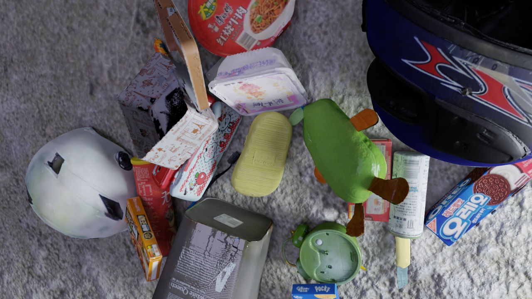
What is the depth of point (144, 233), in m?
0.729
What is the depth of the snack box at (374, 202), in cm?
70.2
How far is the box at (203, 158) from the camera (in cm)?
74.1
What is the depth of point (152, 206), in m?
0.771
